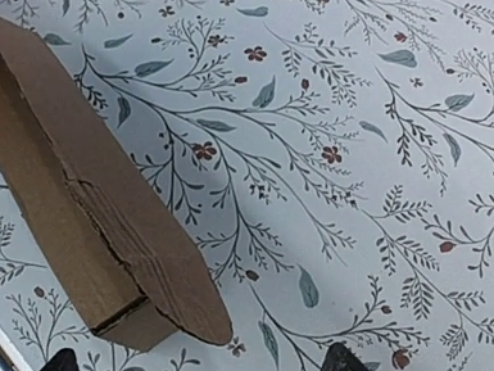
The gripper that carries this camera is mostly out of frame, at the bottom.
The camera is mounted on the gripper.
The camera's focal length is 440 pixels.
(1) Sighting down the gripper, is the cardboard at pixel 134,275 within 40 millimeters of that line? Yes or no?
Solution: Yes.
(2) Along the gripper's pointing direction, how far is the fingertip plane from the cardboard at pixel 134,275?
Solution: 52 millimeters forward.
